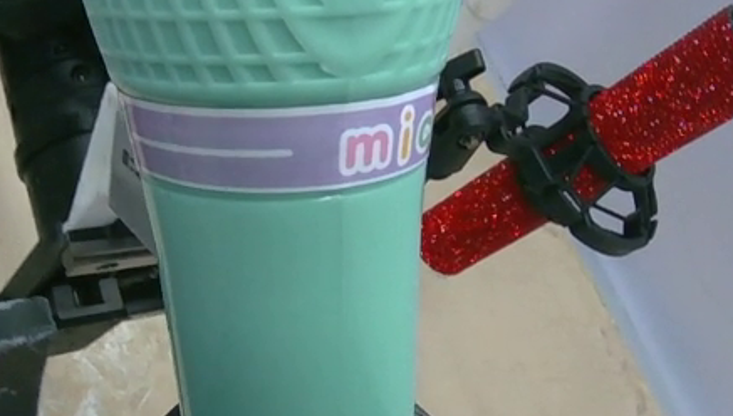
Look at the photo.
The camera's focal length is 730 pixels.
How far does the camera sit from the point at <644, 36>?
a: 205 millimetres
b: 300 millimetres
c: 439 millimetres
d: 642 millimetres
d
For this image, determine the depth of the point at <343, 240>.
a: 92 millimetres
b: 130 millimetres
a
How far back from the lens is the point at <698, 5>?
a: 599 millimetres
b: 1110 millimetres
a
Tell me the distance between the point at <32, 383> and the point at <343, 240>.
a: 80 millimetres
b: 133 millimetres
b
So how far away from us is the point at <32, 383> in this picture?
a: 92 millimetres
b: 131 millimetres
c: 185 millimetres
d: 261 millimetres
c
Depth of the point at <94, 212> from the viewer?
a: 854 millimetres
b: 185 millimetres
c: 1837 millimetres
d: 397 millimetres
b
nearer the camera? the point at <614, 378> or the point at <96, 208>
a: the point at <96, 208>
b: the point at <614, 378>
a
